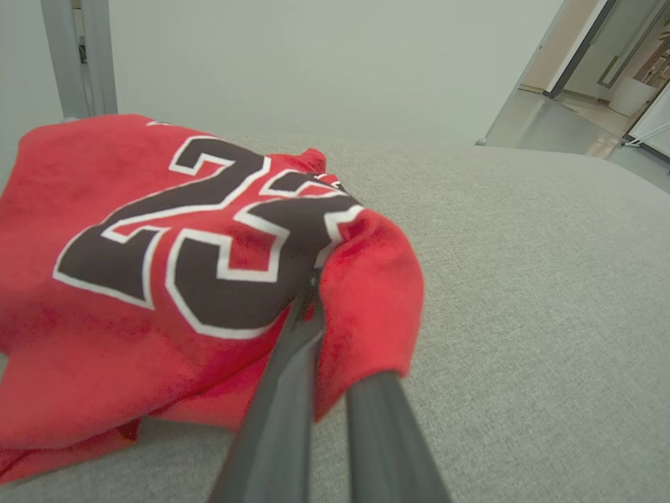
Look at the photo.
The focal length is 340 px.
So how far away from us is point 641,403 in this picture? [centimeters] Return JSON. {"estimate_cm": 21.9}
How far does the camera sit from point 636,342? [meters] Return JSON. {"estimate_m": 0.260}
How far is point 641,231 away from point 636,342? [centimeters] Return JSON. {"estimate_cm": 23.8}
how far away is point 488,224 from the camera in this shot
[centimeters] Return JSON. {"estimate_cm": 32.2}
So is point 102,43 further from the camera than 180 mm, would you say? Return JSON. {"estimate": true}
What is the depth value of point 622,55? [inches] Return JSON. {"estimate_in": 122.1}
